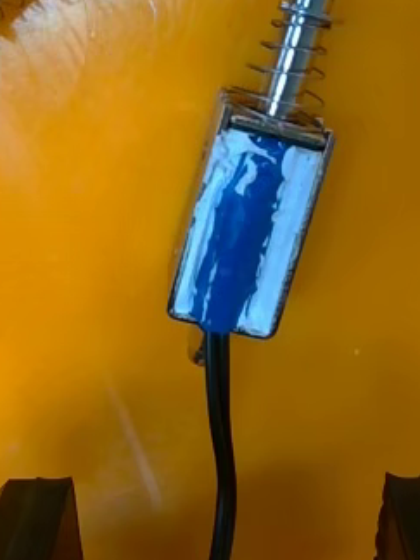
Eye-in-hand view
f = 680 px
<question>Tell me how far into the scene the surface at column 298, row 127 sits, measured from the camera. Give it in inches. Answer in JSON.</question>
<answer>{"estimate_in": 3.3}</answer>
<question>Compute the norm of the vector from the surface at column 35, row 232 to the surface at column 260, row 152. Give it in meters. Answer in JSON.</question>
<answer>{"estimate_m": 0.037}</answer>
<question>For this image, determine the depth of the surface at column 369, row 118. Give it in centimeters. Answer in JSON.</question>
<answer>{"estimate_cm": 9.6}</answer>
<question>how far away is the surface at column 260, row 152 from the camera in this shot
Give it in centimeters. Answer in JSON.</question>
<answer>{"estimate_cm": 8.4}</answer>
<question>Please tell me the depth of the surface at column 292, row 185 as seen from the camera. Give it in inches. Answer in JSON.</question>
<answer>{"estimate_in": 3.4}</answer>
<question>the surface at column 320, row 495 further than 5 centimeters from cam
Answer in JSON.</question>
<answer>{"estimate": true}</answer>
